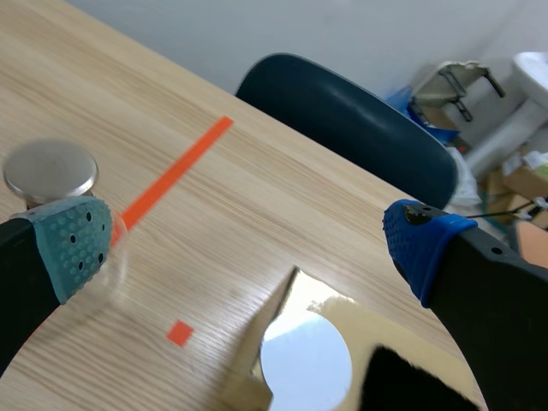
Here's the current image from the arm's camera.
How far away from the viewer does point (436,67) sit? Roughly 1811 mm
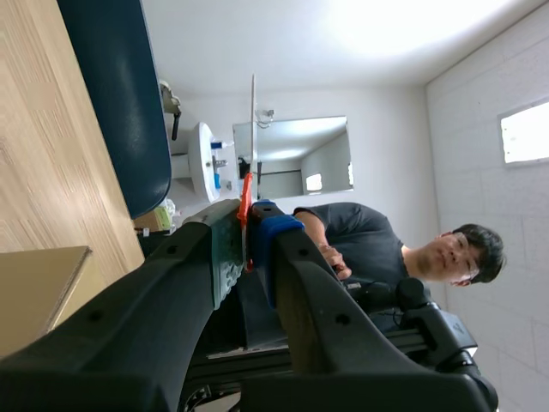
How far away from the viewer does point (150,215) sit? Roughly 2001 mm
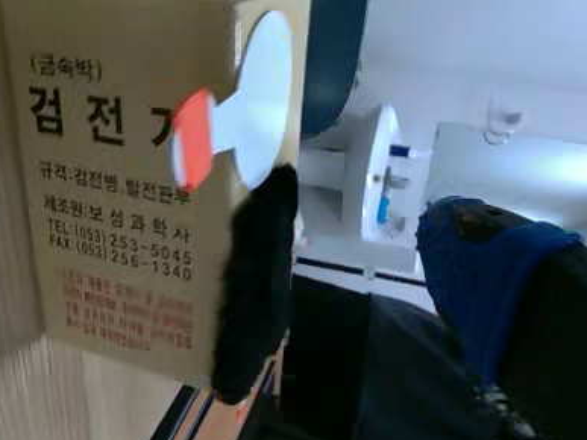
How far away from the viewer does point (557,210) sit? Roughly 2756 mm
